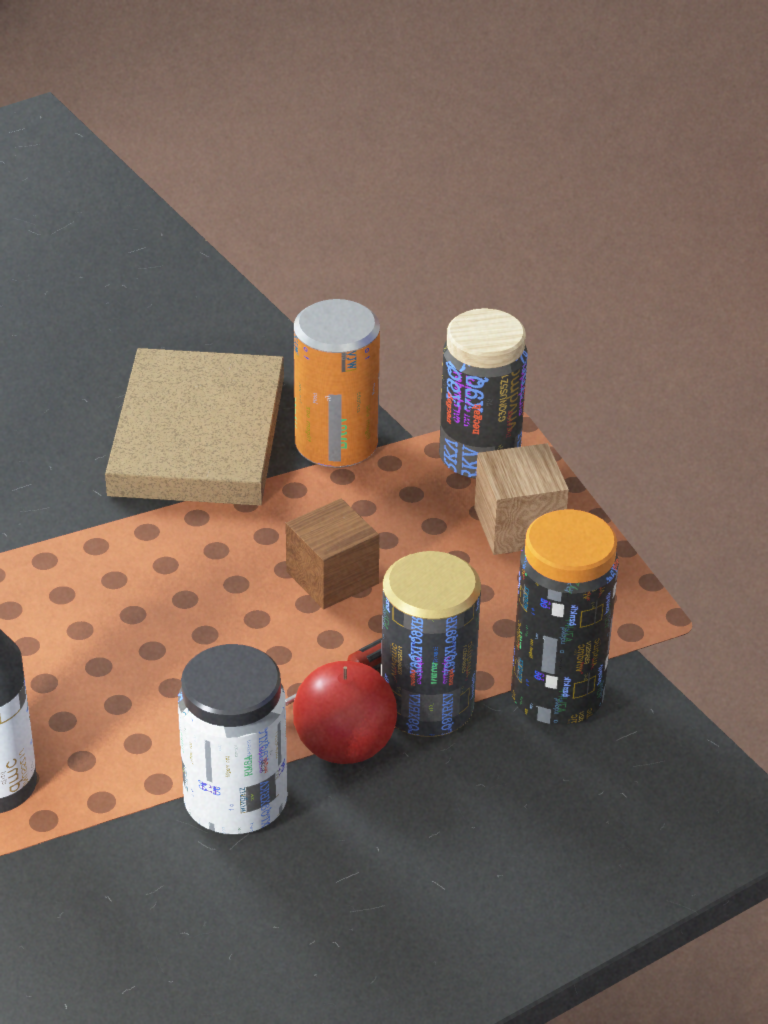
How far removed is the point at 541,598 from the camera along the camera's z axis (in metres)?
1.548

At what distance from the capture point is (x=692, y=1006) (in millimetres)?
2418

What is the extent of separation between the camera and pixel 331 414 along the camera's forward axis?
1792 mm

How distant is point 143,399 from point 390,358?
4.606 feet

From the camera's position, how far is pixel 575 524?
5.111 ft

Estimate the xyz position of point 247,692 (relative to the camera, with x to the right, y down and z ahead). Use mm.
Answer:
(-87, 115, 1481)

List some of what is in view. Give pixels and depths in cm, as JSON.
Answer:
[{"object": "box", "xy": [196, 427], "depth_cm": 183.1}, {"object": "jar", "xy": [481, 387], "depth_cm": 175.8}]

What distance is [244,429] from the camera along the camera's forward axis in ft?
6.004

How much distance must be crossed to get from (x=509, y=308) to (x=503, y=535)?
161.7 centimetres

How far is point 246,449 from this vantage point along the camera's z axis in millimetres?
1811

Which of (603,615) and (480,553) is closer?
(603,615)

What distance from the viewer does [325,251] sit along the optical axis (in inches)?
135.12

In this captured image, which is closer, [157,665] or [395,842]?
[395,842]

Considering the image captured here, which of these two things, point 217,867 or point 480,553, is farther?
point 480,553

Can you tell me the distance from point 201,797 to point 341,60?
8.204ft

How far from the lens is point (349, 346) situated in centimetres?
175.4

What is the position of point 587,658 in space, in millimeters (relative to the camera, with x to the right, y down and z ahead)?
(139, 100, 1582)

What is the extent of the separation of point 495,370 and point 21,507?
381 millimetres
